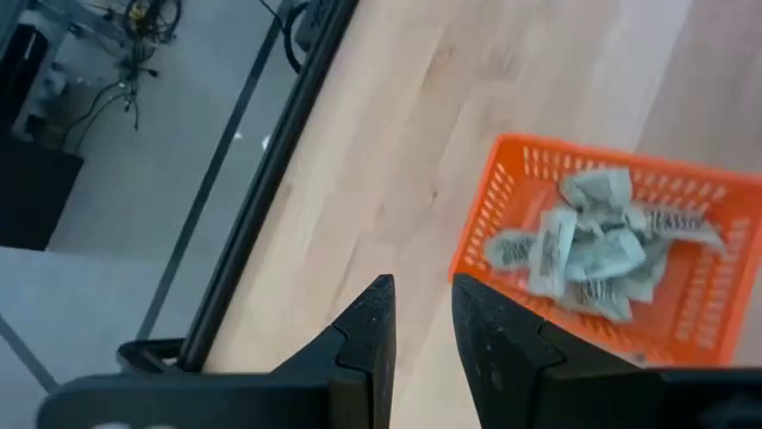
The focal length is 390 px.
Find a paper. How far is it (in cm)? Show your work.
Position in the image: (549, 254)
Opposite edges: (542, 295), (558, 208)
Span in pixels = √((558 − 542)² + (295 − 208)²) = 88 px
Physical span ≈ 6.1 cm
Depth = focal length × physical span ÷ span in pixels = 390 × 6.1 ÷ 88 = 27.0 cm
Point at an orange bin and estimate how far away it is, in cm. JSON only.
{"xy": [681, 333], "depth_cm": 23.5}
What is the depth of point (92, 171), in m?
2.102
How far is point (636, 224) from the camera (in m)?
0.247
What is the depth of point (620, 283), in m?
0.248
